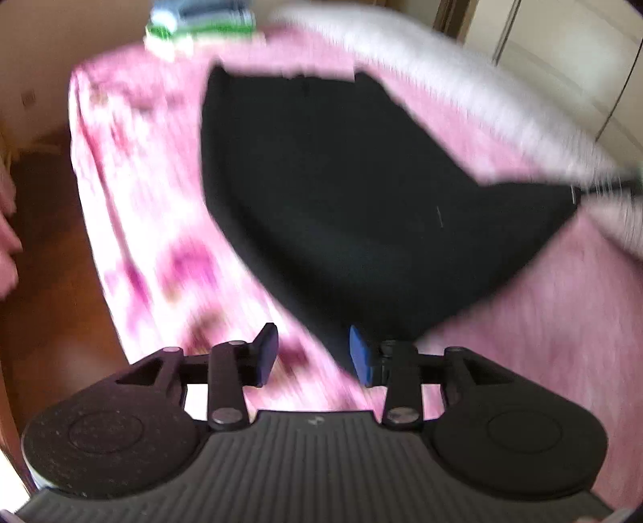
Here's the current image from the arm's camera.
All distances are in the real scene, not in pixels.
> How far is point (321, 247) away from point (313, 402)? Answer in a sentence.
A string stretched from point (321, 247) to point (313, 402) would measure 12.3 centimetres.
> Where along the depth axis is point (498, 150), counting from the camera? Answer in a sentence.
Relative to the camera, point (498, 150) sits at a depth of 51.2 centimetres.
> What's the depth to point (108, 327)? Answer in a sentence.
Seen from the camera, point (108, 327) lies at a depth of 72.5 centimetres.
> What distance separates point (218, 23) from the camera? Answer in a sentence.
Point (218, 23) sits 57.5 centimetres from the camera.
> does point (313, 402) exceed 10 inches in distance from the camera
no
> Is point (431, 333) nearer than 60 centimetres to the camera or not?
yes
